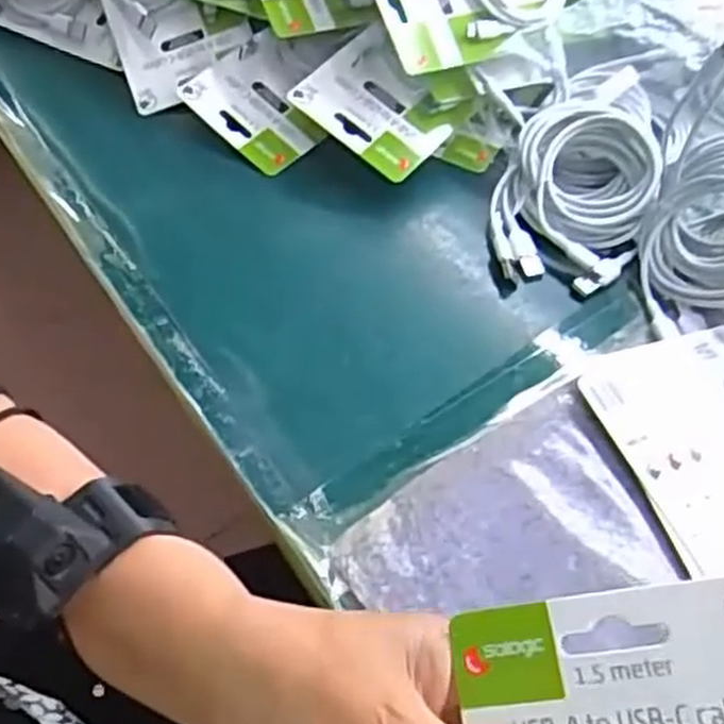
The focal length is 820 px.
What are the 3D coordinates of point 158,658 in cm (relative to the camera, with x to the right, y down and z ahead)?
(-7.0, 10.2, 28.0)

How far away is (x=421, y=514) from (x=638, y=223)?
23.6 centimetres

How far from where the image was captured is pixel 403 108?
56.4cm

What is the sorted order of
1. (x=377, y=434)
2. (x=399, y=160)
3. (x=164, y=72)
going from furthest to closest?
(x=164, y=72), (x=399, y=160), (x=377, y=434)

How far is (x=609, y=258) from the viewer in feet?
1.709

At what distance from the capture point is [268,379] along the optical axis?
46.6 cm

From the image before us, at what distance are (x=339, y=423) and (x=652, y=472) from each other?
16.4 centimetres

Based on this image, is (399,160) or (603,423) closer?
(603,423)

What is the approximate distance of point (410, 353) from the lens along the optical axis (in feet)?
1.578

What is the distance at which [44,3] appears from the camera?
2.143ft

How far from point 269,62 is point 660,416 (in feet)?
1.184

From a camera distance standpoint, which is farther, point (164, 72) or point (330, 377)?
point (164, 72)

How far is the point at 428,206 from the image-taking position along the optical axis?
566 millimetres

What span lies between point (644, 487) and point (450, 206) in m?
0.231

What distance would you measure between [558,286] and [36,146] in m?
0.379

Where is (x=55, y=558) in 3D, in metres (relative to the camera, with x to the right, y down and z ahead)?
(-0.096, 0.062, 0.252)

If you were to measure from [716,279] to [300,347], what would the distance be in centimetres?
24.0

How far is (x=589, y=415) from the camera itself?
0.456m

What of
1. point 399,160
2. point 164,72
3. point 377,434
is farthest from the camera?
point 164,72

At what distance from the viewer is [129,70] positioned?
0.611m

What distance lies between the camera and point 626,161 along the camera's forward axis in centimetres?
54.4

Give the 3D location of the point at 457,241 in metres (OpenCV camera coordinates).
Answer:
(0.061, -0.078, 0.534)

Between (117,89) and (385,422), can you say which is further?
(117,89)
